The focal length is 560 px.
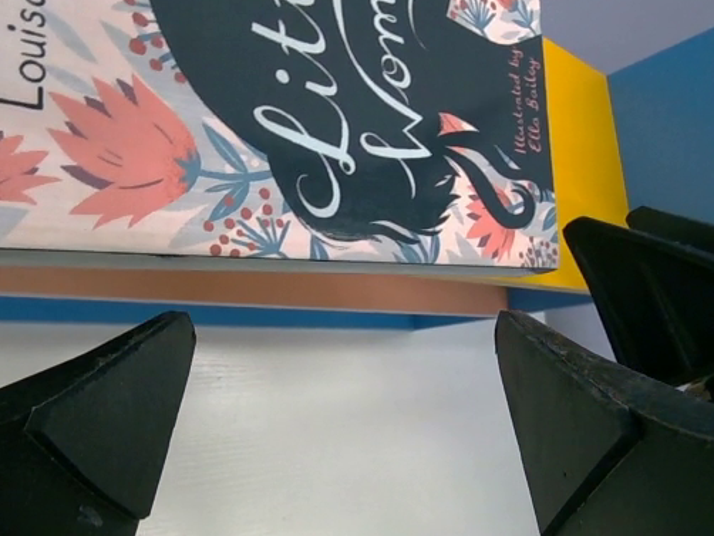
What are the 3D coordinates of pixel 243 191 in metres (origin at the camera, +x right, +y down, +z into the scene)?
(-0.027, -0.018, 0.132)

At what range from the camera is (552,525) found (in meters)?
0.109

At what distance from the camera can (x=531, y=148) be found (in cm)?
20.8

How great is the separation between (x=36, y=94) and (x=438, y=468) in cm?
61.2

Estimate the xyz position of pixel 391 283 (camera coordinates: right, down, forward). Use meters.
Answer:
(0.029, 0.013, 0.455)

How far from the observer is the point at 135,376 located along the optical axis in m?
0.115

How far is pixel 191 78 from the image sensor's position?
0.126m

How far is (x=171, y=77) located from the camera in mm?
123

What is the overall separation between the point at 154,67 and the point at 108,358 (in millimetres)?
63

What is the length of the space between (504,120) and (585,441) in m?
0.137

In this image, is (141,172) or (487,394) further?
(487,394)

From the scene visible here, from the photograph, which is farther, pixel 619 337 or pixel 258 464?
pixel 258 464

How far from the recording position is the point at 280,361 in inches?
21.04

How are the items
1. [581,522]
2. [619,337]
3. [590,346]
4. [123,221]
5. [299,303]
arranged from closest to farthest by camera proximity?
[581,522]
[123,221]
[619,337]
[299,303]
[590,346]

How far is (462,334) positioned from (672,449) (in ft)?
2.139

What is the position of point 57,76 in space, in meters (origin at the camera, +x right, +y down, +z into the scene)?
(-0.058, -0.037, 0.108)

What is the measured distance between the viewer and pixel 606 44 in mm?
724

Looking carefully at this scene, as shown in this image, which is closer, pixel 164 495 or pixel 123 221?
pixel 123 221

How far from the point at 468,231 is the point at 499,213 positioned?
19 millimetres

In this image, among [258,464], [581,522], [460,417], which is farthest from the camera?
[460,417]

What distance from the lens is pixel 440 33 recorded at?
0.184m

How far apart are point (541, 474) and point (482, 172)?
0.345 ft

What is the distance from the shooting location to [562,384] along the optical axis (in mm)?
102
